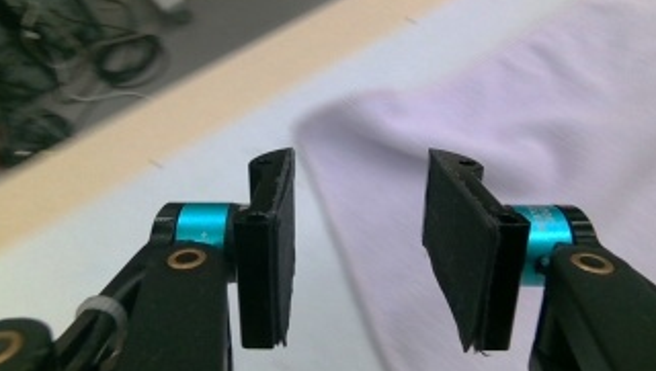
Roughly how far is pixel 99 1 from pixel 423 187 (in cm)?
165.8

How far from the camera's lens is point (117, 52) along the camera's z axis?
134.1cm

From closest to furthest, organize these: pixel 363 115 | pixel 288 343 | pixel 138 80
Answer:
pixel 288 343
pixel 363 115
pixel 138 80

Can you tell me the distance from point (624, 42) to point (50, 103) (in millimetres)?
1408

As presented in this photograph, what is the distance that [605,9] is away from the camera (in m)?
0.293

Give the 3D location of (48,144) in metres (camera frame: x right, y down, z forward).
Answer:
(-0.748, -0.109, 1.161)

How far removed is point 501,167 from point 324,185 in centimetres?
9.6

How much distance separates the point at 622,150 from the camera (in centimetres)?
23.6

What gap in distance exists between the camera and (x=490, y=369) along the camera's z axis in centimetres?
19.1

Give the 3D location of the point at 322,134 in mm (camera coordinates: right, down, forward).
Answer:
(-3, -31, 269)

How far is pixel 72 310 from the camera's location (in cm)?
23.0

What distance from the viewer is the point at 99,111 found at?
1.222 metres

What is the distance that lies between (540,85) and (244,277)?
248 millimetres

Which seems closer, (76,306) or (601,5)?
(76,306)

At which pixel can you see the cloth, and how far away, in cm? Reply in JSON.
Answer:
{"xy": [579, 126], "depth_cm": 24.7}

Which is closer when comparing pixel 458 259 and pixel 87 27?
pixel 458 259

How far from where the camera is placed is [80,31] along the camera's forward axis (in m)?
1.346

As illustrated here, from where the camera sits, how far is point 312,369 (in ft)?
0.656
